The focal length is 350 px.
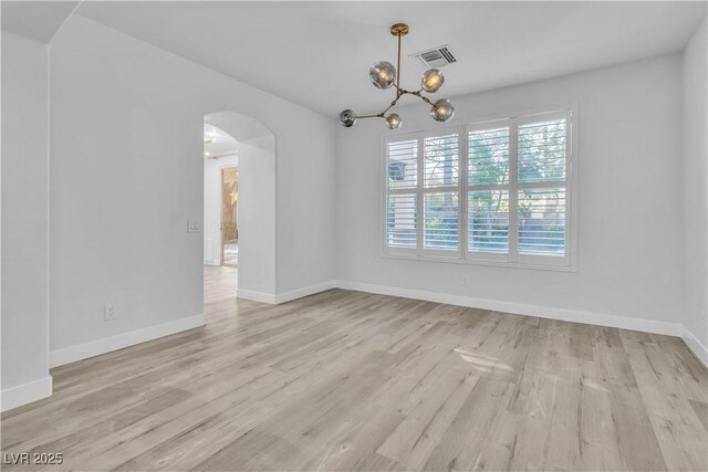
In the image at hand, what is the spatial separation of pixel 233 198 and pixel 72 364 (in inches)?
254

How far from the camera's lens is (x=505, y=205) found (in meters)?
4.47

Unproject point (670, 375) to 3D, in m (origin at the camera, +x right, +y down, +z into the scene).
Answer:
(2.45, 1.08, 2.70)

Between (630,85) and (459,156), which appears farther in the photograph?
(459,156)

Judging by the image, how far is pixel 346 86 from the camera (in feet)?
14.4

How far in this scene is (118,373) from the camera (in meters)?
2.67

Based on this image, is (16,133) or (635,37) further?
(635,37)

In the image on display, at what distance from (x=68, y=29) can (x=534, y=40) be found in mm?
4035

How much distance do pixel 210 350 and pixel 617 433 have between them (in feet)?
9.89

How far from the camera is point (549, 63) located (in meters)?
3.76

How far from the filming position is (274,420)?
206 centimetres

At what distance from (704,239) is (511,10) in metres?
2.51

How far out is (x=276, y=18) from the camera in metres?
2.92

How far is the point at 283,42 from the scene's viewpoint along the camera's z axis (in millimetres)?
3303

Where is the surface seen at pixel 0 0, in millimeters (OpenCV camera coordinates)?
(-1883, -1255, 1856)

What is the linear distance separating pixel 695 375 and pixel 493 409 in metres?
1.82

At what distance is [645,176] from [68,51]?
18.2 feet

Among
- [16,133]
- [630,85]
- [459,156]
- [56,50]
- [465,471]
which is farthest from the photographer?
[459,156]

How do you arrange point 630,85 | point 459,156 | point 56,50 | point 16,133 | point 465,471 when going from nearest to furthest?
point 465,471 < point 16,133 < point 56,50 < point 630,85 < point 459,156

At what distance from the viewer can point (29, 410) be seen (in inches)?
84.0

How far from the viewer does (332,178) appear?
233 inches

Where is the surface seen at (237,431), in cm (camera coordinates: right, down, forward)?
(-65, 110, 195)

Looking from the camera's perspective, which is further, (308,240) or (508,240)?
(308,240)
